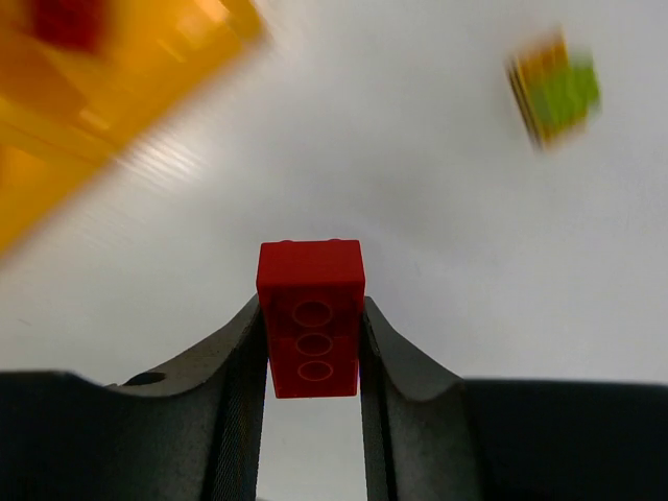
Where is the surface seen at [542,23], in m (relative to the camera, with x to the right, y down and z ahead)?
(0.133, -0.145, 0.256)

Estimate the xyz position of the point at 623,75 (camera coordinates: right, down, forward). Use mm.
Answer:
(198, -121, 275)

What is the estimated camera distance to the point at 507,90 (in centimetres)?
27.0

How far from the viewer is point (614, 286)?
0.34 m

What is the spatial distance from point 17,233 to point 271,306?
0.688 ft

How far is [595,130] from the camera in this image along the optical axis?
28.8 centimetres

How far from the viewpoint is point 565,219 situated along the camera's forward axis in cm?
31.3

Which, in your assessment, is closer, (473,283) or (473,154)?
(473,154)

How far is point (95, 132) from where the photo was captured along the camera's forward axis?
20.9 cm

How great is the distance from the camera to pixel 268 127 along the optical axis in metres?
0.26

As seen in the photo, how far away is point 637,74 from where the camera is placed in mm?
275

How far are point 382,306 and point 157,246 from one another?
17.3cm

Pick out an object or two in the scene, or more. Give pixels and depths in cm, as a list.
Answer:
- tray (94,84): 23.5 cm
- red brick (311,313): 12.5 cm

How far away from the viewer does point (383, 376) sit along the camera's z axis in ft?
0.26

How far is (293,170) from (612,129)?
22.9cm

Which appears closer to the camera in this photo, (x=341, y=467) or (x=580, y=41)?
(x=580, y=41)

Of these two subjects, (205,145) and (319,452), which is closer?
(205,145)

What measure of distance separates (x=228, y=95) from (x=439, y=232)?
175mm
